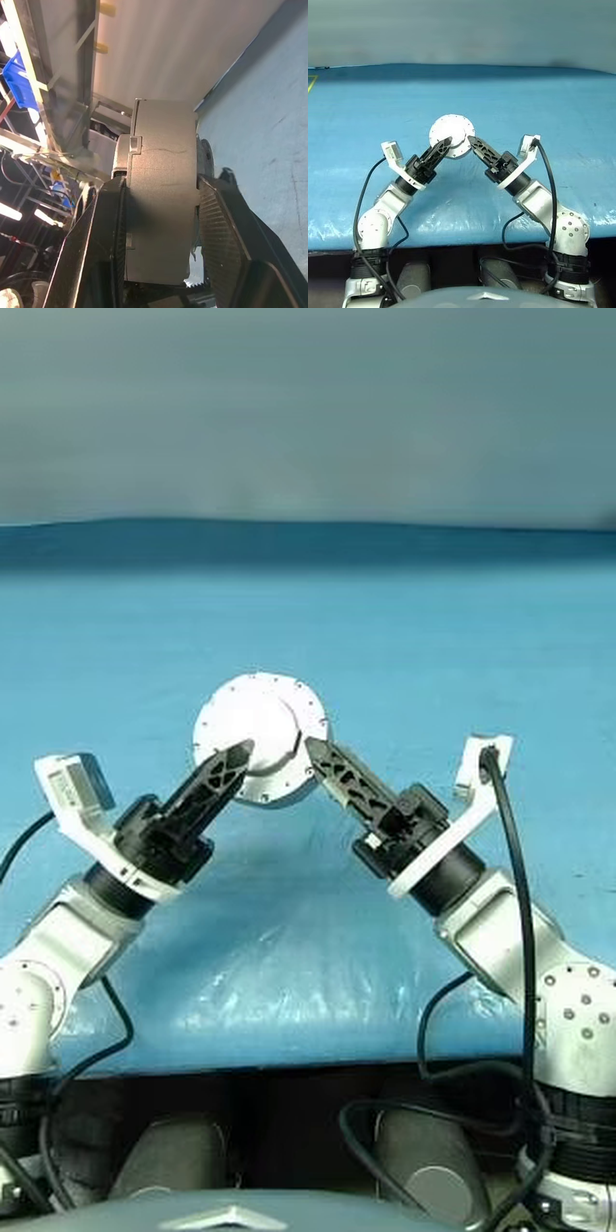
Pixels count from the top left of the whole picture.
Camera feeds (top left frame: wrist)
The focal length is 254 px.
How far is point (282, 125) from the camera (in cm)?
34.2
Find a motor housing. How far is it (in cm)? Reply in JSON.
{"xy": [162, 192], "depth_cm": 9.1}
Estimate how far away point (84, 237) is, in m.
0.066
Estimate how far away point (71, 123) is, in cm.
95.7
